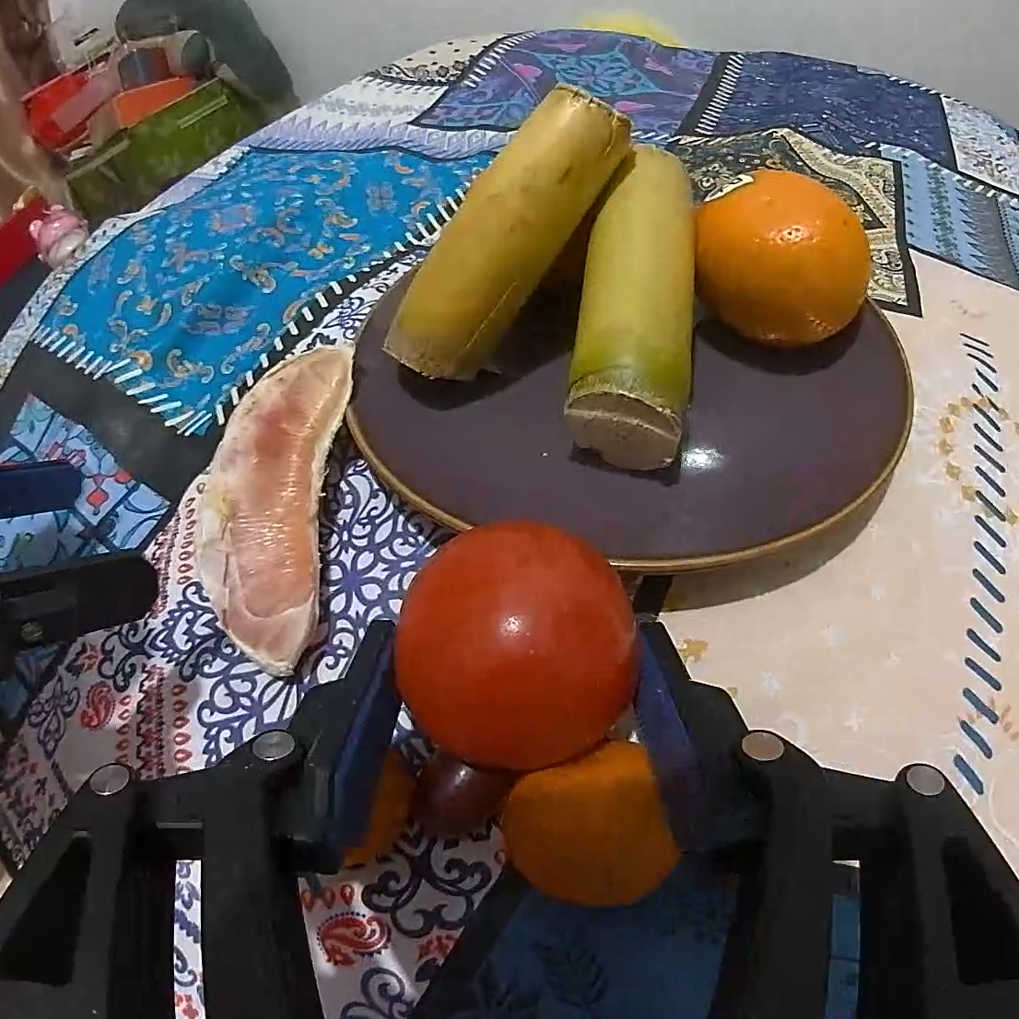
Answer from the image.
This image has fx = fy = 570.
Moving the patchwork cloth at (905,652) toward the red tomato at (516,636): is that a move to the left or to the right in this view?

Left.

Is the red tomato at (516,636) too wide to be grasped by fingers that can open only to 0.03 m? Yes or no?

Yes.

If someone slid the dark brown plate at (792,440) over to the red tomato at (516,636), would it travel up or down in the frame?

Down.

On the screen, to get to the dark brown plate at (792,440), which vertical direction does the patchwork cloth at (905,652) need to take?

Up.

Which direction, right or left, gets the dark brown plate at (792,440) over to the red tomato at (516,636)?

Left.

to bring the red tomato at (516,636) to the dark brown plate at (792,440), closer to camera or farther from camera?

Farther.

